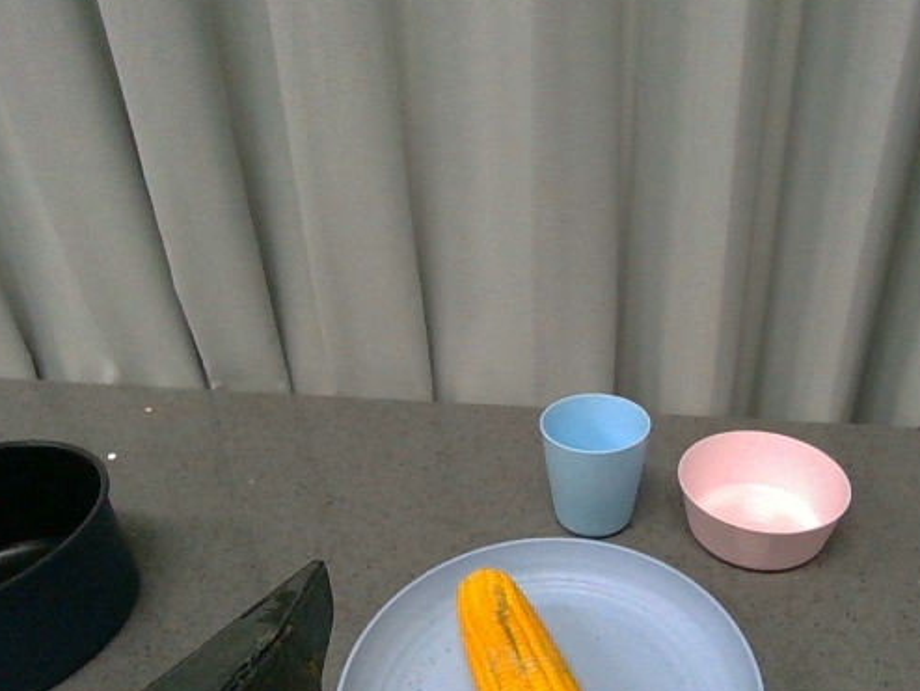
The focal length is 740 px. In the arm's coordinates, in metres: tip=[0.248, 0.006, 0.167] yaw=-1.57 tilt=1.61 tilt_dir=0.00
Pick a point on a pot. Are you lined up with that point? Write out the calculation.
Pot: at (30, 574)
Where the gripper would land if lowered straight down: below the image
Gap right in the image ≈ -0.299 m
Gap up in the image ≈ 0.230 m
Image right, in the arm's axes = (cos(yaw), sin(yaw)) = (cos(-1.57), sin(-1.57)) = (0.001, -1.000)
Image up, in the arm's axes = (-sin(yaw), cos(yaw)) = (1.000, 0.001)
Move = gap right · image right + gap up · image up = -0.299 · (0.001, -1.000) + 0.230 · (1.000, 0.001) = (0.230, 0.299) m
New position = tip + move = (0.248, 0.006) + (0.230, 0.299) = (0.478, 0.305) m
Length of the move = √(0.230² + 0.299²) = 0.377 m
Lined up (within 0.02 m)? 0.377 ≥ 0.02, so no
